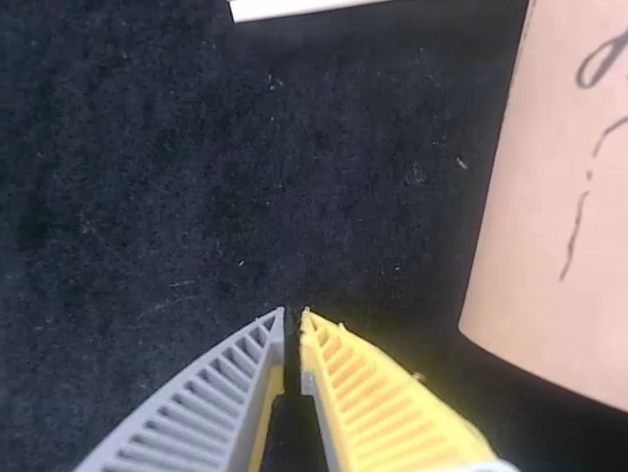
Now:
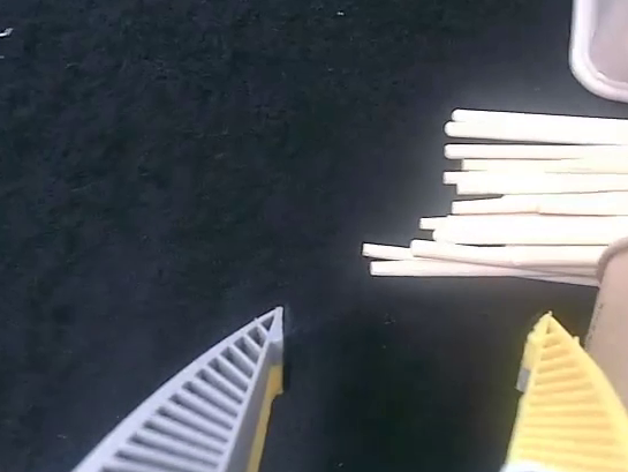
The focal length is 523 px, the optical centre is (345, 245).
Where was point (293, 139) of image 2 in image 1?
out of view
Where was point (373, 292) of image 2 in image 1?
[247, 46]
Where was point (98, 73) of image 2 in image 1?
out of view
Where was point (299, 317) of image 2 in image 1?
[157, 96]
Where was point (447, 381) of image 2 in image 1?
[354, 141]
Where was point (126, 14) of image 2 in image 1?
out of view
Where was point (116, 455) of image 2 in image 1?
on the gripper
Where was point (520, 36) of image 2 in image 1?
out of view
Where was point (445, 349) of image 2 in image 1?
[347, 102]
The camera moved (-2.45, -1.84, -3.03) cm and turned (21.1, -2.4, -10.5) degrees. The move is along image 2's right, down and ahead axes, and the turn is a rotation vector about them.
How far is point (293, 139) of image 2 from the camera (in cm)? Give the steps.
Same point in image 1: out of view, so can't triangulate
Depth ~ 20.2 cm
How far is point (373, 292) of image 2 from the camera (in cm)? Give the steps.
Same point in image 1: (247, 46)
Lens distortion: small
With the camera's turn undone = (247, 46) rotated by (-21.1, 2.4, 10.5) degrees = (294, 236)
Disparity in x = 294 - 373 = -79 px
Pixels from centre = 294 - 345 = -51 px
Depth = (focal length * move right - pixels from centre * move ahead) / disparity = (523 * (-2.45) - (-51) * (-3.03)) / (-79) = (-1281.35 - 154.53) / (-79) = -1435.88 / (-79) = 18.2 cm
